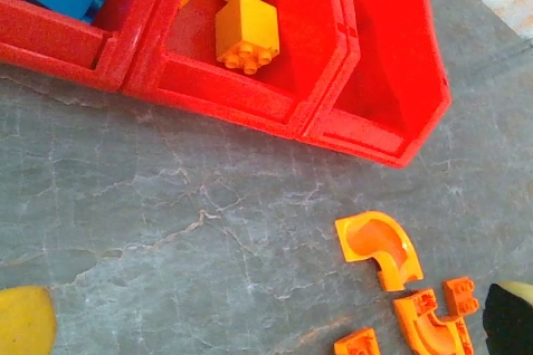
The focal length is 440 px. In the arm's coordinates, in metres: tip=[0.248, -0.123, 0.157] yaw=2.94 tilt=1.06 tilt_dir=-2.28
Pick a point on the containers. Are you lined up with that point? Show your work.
Containers: at (245, 88)
Going straight down, the gripper lands at: (55, 323)
Offset right in the image ≈ 0.071 m
Offset up in the image ≈ 0.127 m
Image right, in the arm's axes = (cos(yaw), sin(yaw)) = (cos(2.94), sin(2.94)) = (-0.980, 0.200)
Image up, in the arm's axes = (-sin(yaw), cos(yaw)) = (-0.200, -0.980)
Move = offset right × image right + offset up × image up = 0.071 × (-0.980, 0.200) + 0.127 × (-0.200, -0.980) = (-0.095, -0.110) m
Goal = tip + move = (0.248, -0.123) + (-0.095, -0.110) = (0.153, -0.233) m
Length of the move = √((-0.095)² + (-0.110)²) = 0.145 m
Lined up (within 0.02 m)? 0.145 ≥ 0.02, so no
